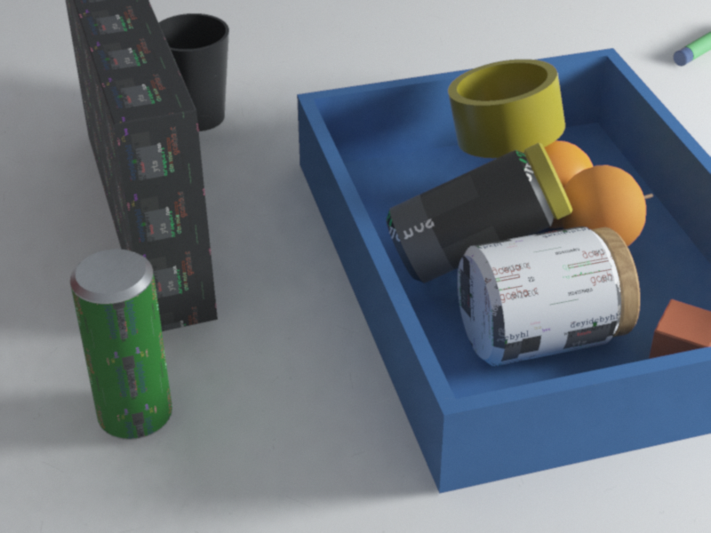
### Longest visible extent of the jar @ [477, 211]?
Best guess, 131 mm.

### Distance from the jar @ [477, 211] to the cup @ [201, 62]?
It comes to 334 mm.

### How wide is the can @ [123, 342], so I know how far to open the claw?
Roughly 52 mm.

### Give me the width of the jar @ [477, 211], please.
I'd put it at 55 mm.

